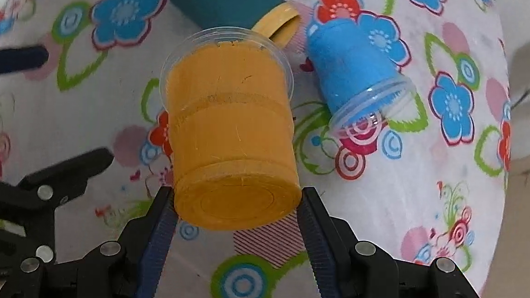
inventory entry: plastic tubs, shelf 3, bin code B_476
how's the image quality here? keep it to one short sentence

it's a bit soft and grainy, but the main objects are easy to make out.

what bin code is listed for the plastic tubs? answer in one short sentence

the bin code listed is B_476.

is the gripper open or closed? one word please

open

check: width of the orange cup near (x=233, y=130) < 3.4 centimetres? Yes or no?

no

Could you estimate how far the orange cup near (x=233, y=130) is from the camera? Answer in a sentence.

The orange cup near (x=233, y=130) appears at a camera distance of 10.7 centimetres.

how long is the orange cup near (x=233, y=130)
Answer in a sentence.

The true length of the orange cup near (x=233, y=130), not its pixel size, is 10.0 centimetres.

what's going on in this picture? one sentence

a black robot gripper is reaching toward an orange cup-shaped container lying on a flowery cloth, with a blue one and a teal object nearby.

